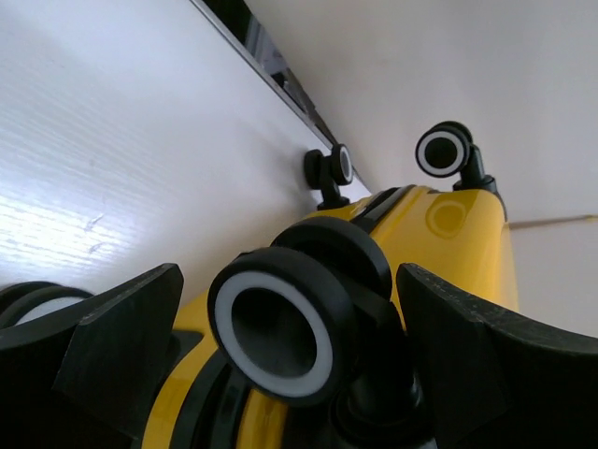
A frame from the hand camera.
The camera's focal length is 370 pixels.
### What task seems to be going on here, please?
Possibly reaching for a wheel

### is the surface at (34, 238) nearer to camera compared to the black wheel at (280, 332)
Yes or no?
no

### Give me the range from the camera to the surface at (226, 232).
34.7 cm

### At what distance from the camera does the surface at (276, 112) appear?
43.9 cm

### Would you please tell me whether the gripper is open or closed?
The gripper is open.

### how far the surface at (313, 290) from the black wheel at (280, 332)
2.6 cm

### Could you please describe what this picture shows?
A yellow suitcase-like object with black wheels with light grey rings lies on a white surface beside a pale wall, with two dark gripper fingers in the foreground.

